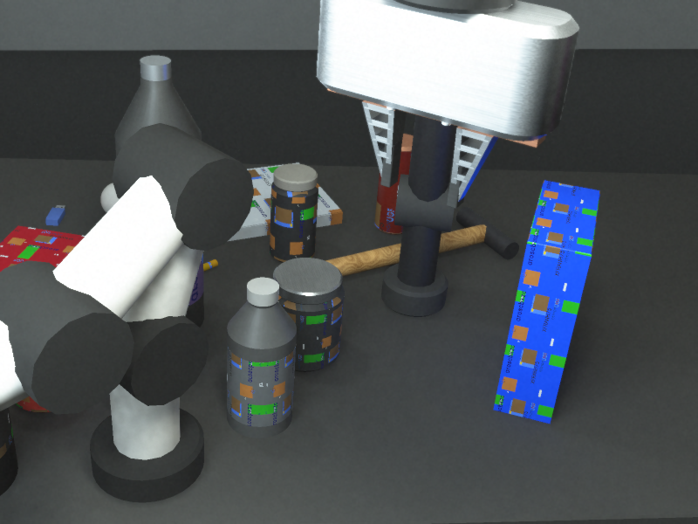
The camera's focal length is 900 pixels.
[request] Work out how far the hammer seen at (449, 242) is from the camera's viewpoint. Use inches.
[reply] Roughly 47.8 in
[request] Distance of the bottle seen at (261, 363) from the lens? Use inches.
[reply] Roughly 33.1 in
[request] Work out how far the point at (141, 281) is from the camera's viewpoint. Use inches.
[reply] Roughly 26.1 in
